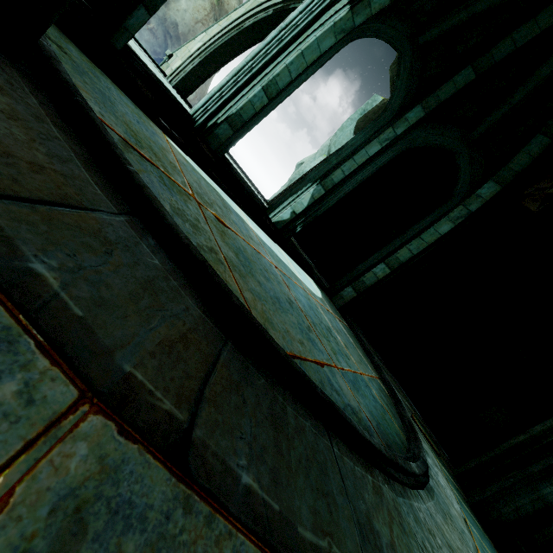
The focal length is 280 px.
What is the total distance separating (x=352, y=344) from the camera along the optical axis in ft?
19.2

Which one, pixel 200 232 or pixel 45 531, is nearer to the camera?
pixel 45 531

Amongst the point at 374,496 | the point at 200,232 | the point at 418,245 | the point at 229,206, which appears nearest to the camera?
the point at 374,496

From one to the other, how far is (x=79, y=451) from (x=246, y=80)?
27.4 ft

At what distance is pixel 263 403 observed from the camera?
1.12 m

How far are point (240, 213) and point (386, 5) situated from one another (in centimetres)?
659

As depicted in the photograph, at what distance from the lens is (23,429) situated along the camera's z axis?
1.46 feet

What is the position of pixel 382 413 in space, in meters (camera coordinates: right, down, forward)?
(1.39, 1.80, 3.64)

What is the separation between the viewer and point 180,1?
3744 cm

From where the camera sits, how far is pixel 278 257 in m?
4.81

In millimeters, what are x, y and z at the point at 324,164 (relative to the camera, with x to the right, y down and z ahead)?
(1541, -3595, 8883)

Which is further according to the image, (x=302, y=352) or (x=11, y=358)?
(x=302, y=352)

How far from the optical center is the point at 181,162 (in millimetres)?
3082

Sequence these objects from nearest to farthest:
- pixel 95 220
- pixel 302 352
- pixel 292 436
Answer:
pixel 95 220 → pixel 292 436 → pixel 302 352

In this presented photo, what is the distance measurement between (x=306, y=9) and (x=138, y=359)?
8.75 meters

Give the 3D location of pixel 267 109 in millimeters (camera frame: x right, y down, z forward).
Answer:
(-250, -4601, 7609)

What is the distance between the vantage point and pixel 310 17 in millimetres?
6602

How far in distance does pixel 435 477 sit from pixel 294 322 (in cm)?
296

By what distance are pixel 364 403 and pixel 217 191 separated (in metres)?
3.26

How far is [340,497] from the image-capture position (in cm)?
116

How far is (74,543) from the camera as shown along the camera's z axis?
0.41 m

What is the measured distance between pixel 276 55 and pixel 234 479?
8543mm

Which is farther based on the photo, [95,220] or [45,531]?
[95,220]
